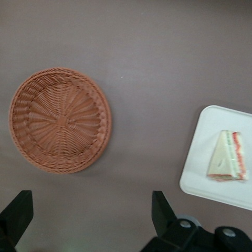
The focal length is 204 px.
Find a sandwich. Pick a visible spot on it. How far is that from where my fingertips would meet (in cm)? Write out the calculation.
Where the fingertips would meet: pixel (93, 194), depth ≈ 16.3 cm
Sandwich: pixel (225, 158), depth ≈ 57.6 cm
Ahead = object depth − fingertip depth = 57.6 − 16.3 = 41.3 cm
Right of the fingertips ≈ 34.5 cm
Down from the fingertips ≈ 3.2 cm
Distance = √(ahead² + right² + down²) = √(41.3² + 34.5² + 3.2²) = 53.9 cm
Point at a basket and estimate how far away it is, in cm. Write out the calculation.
Position in the image: (61, 119)
Edges: (22, 82), (98, 158)
Apparent span = √((98 − 22)² + (158 − 82)²) = 107 px
True span ≈ 29.4 cm
Depth = focal length × true span ÷ apparent span = 204 × 29.4 ÷ 107 = 56.1 cm
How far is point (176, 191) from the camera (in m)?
0.606
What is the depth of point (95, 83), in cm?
53.9
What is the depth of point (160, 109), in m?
0.585
